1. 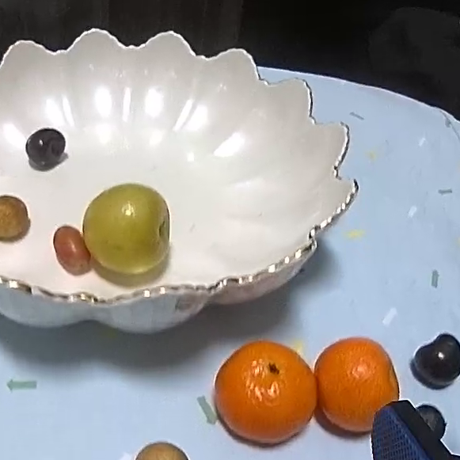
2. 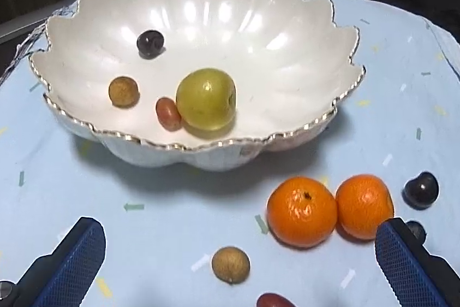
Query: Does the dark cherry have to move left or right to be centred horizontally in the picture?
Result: left
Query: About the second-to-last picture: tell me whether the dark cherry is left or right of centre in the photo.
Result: right
